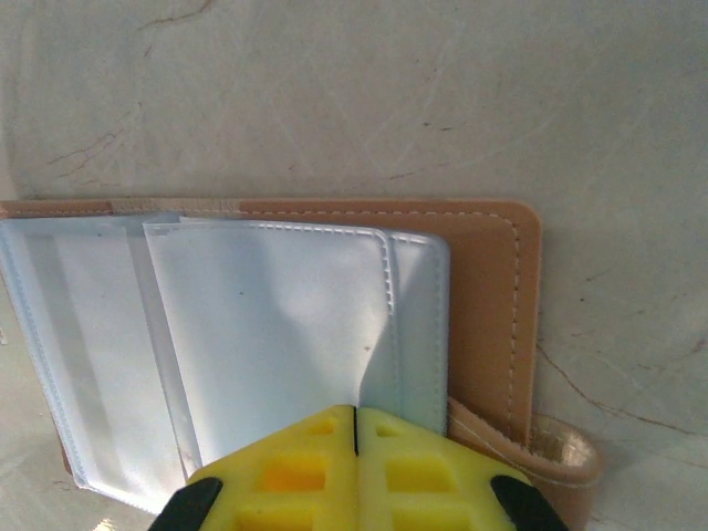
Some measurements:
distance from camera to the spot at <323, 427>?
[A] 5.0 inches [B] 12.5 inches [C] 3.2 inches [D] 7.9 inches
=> C
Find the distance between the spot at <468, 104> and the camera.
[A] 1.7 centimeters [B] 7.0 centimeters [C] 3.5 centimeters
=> B
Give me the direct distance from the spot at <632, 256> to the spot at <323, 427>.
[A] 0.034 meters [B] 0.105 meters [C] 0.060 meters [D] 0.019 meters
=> C
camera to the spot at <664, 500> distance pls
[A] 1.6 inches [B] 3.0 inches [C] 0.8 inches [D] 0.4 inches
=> B
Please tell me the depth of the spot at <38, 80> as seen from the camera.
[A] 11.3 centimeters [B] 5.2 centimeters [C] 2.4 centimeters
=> A
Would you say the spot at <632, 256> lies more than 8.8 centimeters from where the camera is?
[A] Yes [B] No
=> B
